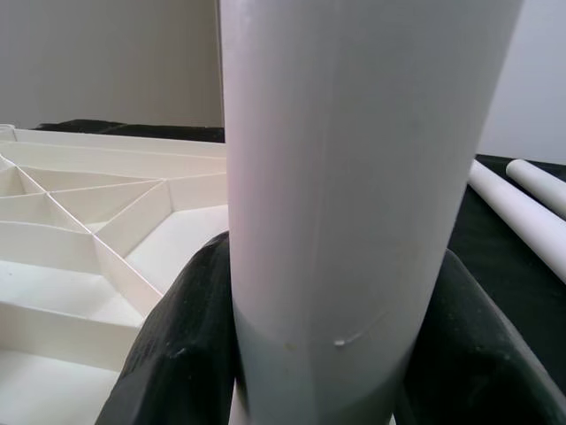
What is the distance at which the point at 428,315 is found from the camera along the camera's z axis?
6.0cm

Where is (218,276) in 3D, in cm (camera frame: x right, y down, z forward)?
(-1.2, 1.3, 6.6)

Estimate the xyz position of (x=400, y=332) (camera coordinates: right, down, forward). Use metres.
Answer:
(0.019, 0.020, 0.057)

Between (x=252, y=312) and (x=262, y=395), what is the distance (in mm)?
17

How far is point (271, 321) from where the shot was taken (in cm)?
5.7

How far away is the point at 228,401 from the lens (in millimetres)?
62

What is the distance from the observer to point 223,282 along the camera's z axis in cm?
6.5

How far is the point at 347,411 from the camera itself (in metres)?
0.06

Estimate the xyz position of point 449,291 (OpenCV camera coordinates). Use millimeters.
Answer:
(28, 14, 61)

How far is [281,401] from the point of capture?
62 mm

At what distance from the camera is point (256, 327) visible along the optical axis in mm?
59

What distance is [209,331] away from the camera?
0.182 ft

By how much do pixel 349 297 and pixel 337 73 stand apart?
3.2 cm

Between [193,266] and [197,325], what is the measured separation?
16 mm

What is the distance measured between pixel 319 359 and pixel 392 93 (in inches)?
1.62

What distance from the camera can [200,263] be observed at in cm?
6.9

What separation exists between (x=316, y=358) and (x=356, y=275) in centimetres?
1.5

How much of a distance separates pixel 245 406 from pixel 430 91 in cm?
6.4
